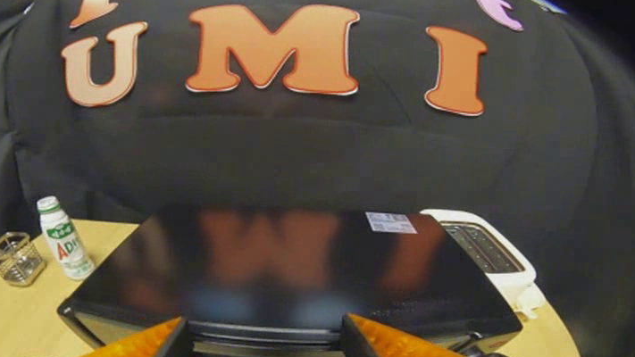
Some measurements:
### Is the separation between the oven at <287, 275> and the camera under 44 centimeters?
Yes

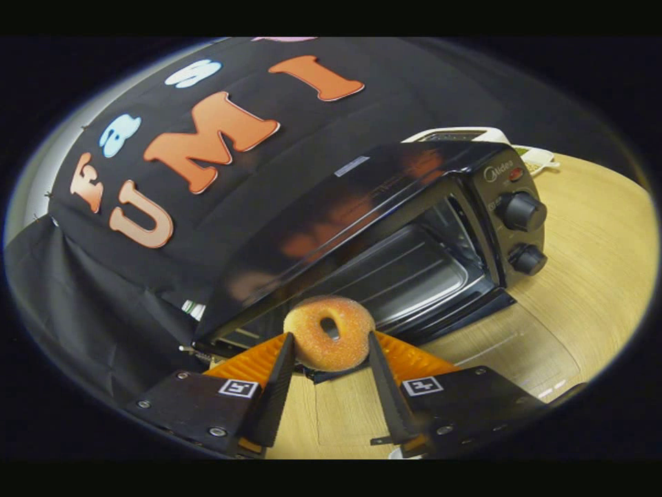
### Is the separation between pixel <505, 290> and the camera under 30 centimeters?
Yes

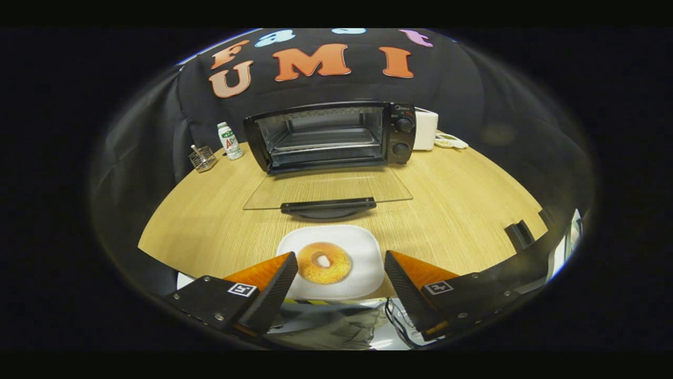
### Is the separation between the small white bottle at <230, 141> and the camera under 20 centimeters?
No

